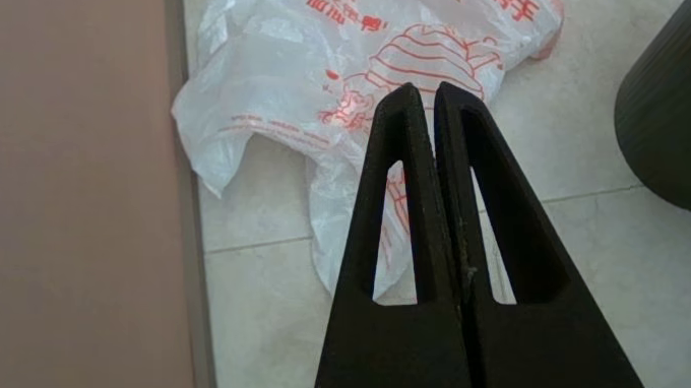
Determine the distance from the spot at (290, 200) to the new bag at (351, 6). 22.4 cm
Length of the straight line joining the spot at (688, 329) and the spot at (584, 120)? 23.7 cm
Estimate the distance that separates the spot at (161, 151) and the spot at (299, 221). 16.7 cm
